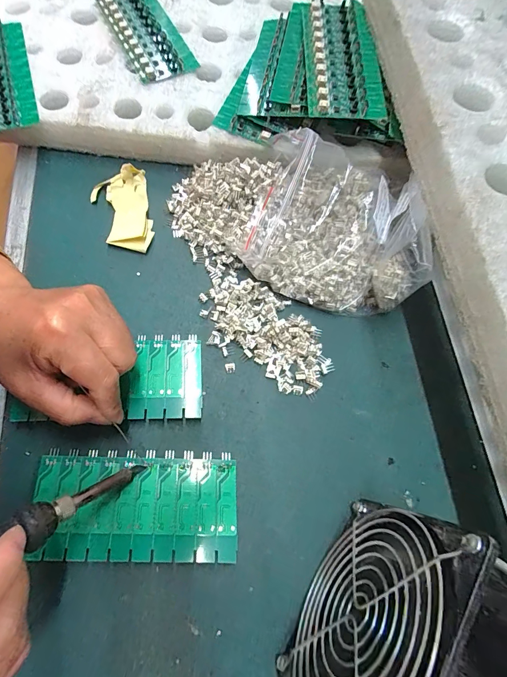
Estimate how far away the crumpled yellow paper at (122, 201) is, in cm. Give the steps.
Edge pixels: (126, 163), (140, 253)
Real size ≈ 8.3 cm
Apparent size = √((140 − 126)² + (253 − 163)²) = 91 px
Focal length ≈ 340 px
Depth = focal length × real size ÷ apparent size = 340 × 8.3 ÷ 91 = 31.0 cm
